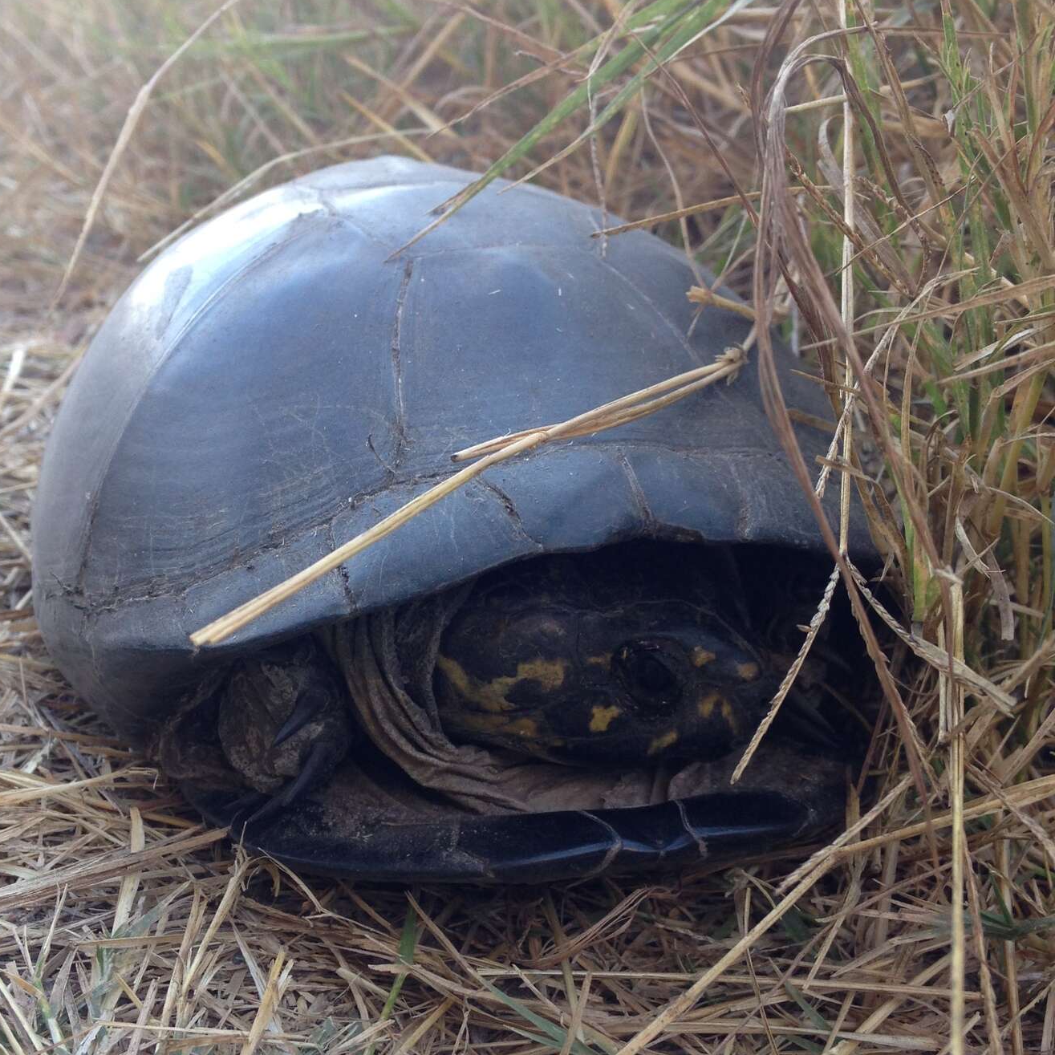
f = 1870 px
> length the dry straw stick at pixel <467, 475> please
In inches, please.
4.7 inches
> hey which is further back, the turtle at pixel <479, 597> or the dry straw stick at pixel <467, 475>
The turtle
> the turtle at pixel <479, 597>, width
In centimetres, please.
19.0 centimetres
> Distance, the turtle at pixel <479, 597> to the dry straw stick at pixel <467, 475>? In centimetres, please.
7.7 centimetres
